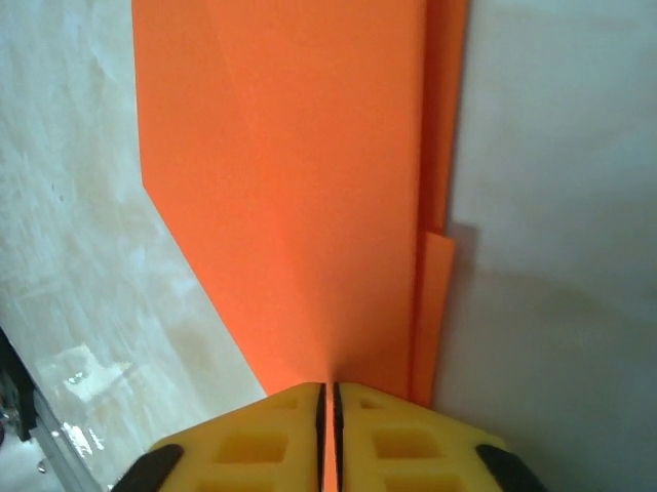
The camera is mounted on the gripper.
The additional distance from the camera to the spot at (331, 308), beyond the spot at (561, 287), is 28 mm.
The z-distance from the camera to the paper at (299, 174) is 87 mm.
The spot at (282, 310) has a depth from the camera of 100 mm.
